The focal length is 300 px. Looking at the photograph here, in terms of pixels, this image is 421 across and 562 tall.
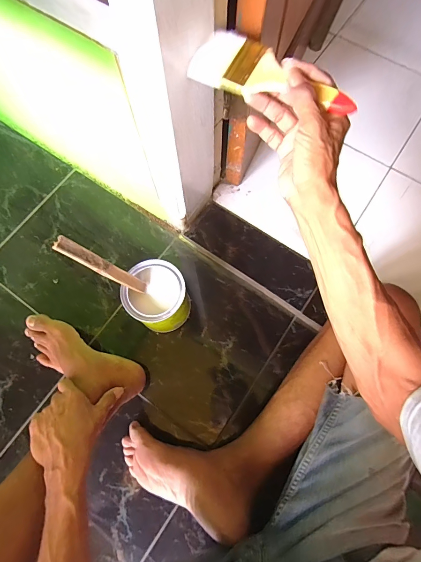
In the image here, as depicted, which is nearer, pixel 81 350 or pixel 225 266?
pixel 81 350

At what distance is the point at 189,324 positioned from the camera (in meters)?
0.597

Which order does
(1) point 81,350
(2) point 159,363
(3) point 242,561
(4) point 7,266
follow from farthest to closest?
1. (4) point 7,266
2. (2) point 159,363
3. (1) point 81,350
4. (3) point 242,561

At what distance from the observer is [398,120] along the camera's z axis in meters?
0.691

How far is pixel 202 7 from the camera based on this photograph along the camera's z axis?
0.308 m

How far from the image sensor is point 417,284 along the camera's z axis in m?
0.662

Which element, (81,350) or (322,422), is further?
(81,350)

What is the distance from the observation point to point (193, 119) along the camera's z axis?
414 millimetres

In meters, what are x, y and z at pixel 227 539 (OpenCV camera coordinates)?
(0.024, 0.367, 0.430)

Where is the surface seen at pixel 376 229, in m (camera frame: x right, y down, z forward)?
(0.380, -0.117, 0.692)

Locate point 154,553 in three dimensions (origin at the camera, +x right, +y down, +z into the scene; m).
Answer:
(-0.091, 0.441, 0.489)

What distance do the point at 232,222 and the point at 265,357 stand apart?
0.930ft

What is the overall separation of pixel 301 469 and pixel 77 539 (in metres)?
0.301

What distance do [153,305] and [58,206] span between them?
36.6cm

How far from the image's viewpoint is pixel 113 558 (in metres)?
0.489

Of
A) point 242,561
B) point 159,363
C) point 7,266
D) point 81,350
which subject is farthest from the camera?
point 7,266

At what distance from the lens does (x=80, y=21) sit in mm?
311

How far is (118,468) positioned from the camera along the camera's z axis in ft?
1.722

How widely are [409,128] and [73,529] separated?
3.085ft

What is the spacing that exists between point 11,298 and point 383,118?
90.8 centimetres

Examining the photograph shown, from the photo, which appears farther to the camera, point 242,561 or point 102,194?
point 102,194

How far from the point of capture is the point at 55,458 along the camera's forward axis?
14.44 inches

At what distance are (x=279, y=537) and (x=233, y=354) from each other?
10.77 inches
